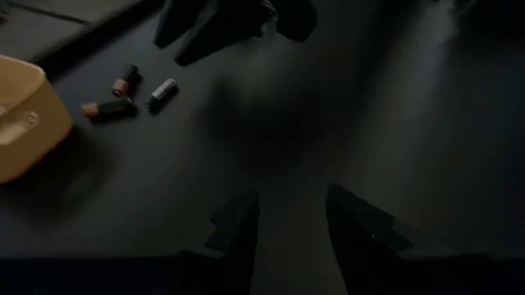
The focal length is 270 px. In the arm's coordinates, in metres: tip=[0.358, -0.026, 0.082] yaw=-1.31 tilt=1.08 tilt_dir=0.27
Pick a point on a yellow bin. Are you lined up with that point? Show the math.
Yellow bin: at (35, 119)
Spot straight below the gripper: (282, 263)
Gap right in the image ≈ -0.206 m
Gap up in the image ≈ 0.111 m
Image right, in the arm's axes = (cos(yaw), sin(yaw)) = (cos(-1.31), sin(-1.31)) = (0.258, -0.966)
Image up, in the arm's axes = (-sin(yaw), cos(yaw)) = (0.966, 0.258)
Move = gap right · image right + gap up · image up = -0.206 · (0.258, -0.966) + 0.111 · (0.966, 0.258) = (0.054, 0.228) m
Goal = tip + move = (0.358, -0.026) + (0.054, 0.228) = (0.412, 0.202) m
Length of the move = √(0.054² + 0.228²) = 0.234 m
Lined up (within 0.02 m)? 0.234 ≥ 0.02, so no
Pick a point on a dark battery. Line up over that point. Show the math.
Dark battery: at (165, 93)
Spot straight below the gripper: (282, 263)
Gap right in the image ≈ -0.119 m
Gap up in the image ≈ 0.180 m
Image right, in the arm's axes = (cos(yaw), sin(yaw)) = (cos(-1.31), sin(-1.31)) = (0.258, -0.966)
Image up, in the arm's axes = (-sin(yaw), cos(yaw)) = (0.966, 0.258)
Move = gap right · image right + gap up · image up = -0.119 · (0.258, -0.966) + 0.180 · (0.966, 0.258) = (0.143, 0.161) m
Goal = tip + move = (0.358, -0.026) + (0.143, 0.161) = (0.501, 0.135) m
Length of the move = √(0.143² + 0.161²) = 0.215 m
Lined up already (within 0.02 m)? 0.215 ≥ 0.02, so no
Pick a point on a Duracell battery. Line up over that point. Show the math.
Duracell battery: at (125, 82)
Spot straight below the gripper: (282, 263)
Gap right in the image ≈ -0.170 m
Gap up in the image ≈ 0.198 m
Image right, in the arm's axes = (cos(yaw), sin(yaw)) = (cos(-1.31), sin(-1.31)) = (0.258, -0.966)
Image up, in the arm's axes = (-sin(yaw), cos(yaw)) = (0.966, 0.258)
Move = gap right · image right + gap up · image up = -0.170 · (0.258, -0.966) + 0.198 · (0.966, 0.258) = (0.147, 0.215) m
Goal = tip + move = (0.358, -0.026) + (0.147, 0.215) = (0.505, 0.189) m
Length of the move = √(0.147² + 0.215²) = 0.260 m
Lined up already (within 0.02 m)? 0.260 ≥ 0.02, so no
